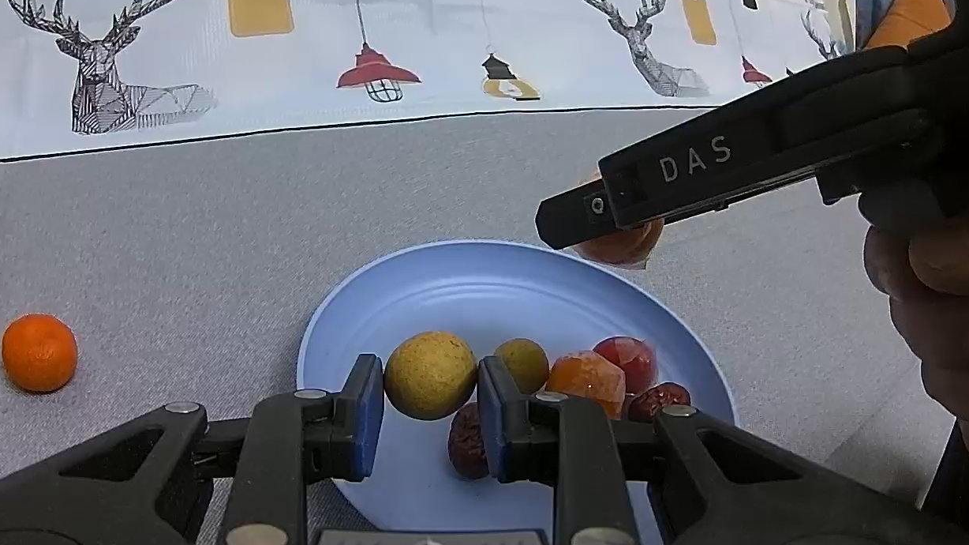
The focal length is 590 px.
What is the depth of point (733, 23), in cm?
80.3
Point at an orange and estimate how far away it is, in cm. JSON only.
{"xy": [40, 349], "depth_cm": 20.8}
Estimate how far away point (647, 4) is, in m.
0.716
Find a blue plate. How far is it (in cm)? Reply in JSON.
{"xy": [488, 292], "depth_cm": 31.4}
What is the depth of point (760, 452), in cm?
7.6
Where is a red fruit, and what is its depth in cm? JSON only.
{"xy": [628, 353], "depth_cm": 26.1}
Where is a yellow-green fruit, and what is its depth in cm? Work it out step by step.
Location: (431, 374)
Edges: (430, 332), (430, 419)
Apparent size = 419 - 332 = 87 px
Physical size ~ 2.2 cm
Depth = focal length * physical size / apparent size = 590 * 2.2 / 87 = 14.9 cm
